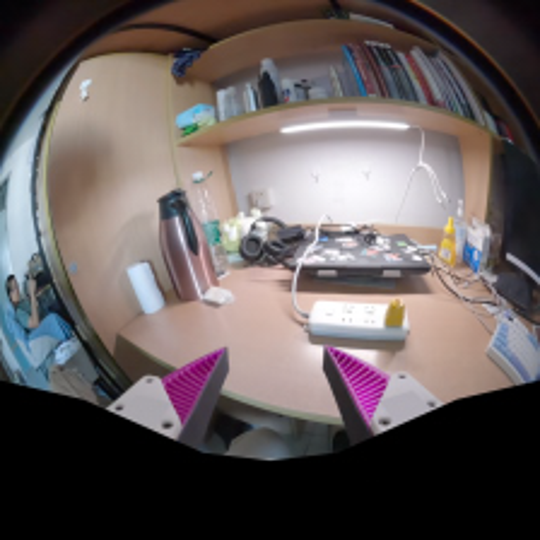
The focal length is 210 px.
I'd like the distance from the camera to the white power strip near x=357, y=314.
34 cm
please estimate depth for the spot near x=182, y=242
47 cm
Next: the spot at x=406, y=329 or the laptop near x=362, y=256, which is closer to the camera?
the spot at x=406, y=329
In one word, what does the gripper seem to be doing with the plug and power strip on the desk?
Unplugging
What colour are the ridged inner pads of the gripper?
The ridged pads are bright magenta.
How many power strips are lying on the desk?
There is one power strip on the desk.
